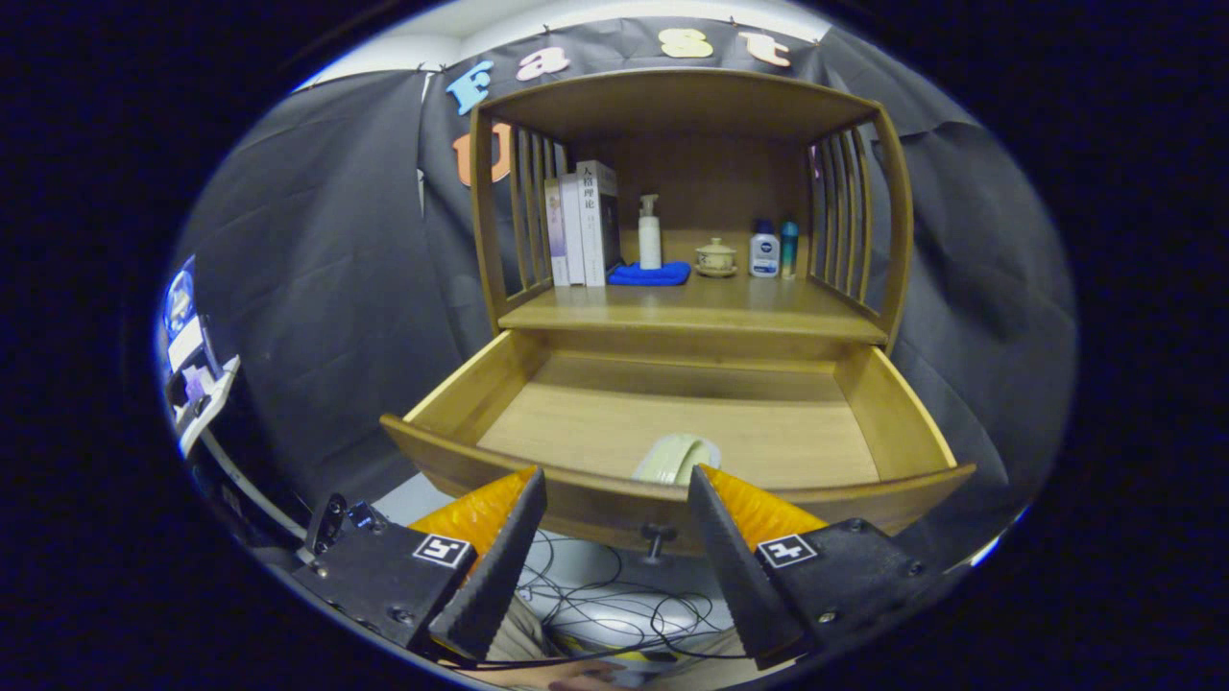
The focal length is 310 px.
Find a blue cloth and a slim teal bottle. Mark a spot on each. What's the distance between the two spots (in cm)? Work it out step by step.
Blue cloth: pixel (672, 274), depth ≈ 54.5 cm
Slim teal bottle: pixel (787, 226), depth ≈ 52.9 cm
Offset across the image ≈ 28.8 cm
Depth offset = 54.5 - 52.9 = 1.6 cm
Distance = sqrt(offset across the image^2 + depth offset^2) = sqrt(28.8^2 + 1.6^2) = 28.8 cm
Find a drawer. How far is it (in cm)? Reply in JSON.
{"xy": [565, 399], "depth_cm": 43.5}
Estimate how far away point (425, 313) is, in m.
0.989
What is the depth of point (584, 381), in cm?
48.0
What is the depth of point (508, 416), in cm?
39.8
